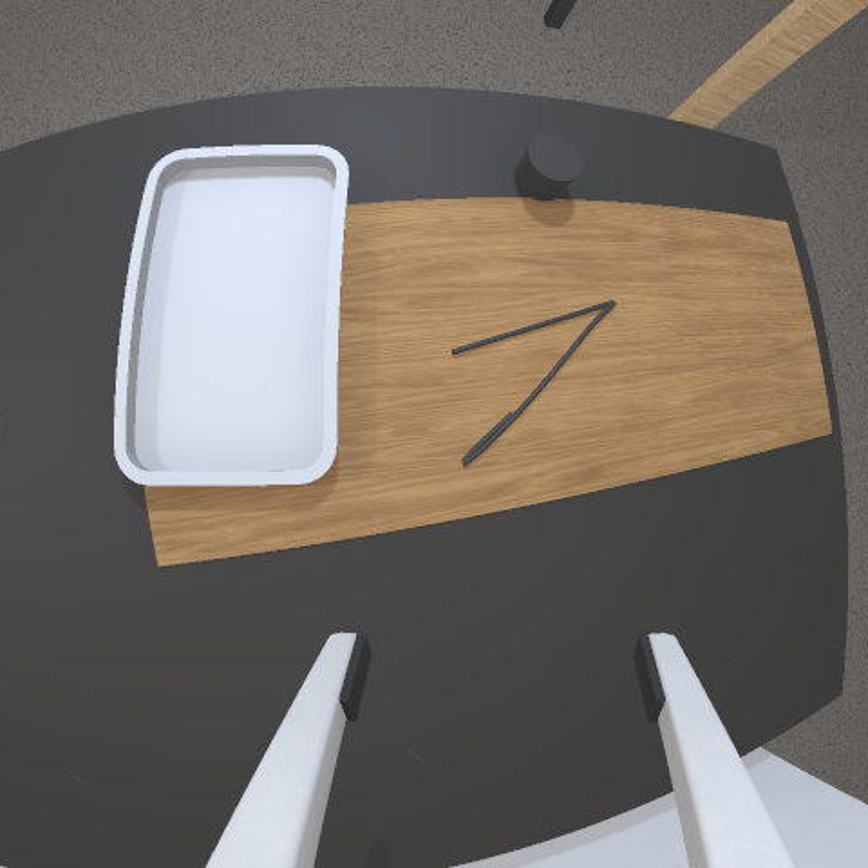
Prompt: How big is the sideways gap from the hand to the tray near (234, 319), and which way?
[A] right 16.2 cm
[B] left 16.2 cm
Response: [B]

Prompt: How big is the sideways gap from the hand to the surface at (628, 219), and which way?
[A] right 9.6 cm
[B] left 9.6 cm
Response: [A]

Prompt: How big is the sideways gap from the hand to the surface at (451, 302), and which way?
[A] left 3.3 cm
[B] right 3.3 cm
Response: [A]

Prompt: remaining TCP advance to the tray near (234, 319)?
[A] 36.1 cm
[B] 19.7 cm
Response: [B]

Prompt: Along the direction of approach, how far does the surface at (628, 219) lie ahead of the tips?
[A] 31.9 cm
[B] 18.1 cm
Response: [A]

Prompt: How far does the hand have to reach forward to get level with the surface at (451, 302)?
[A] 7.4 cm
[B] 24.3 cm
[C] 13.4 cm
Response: [B]

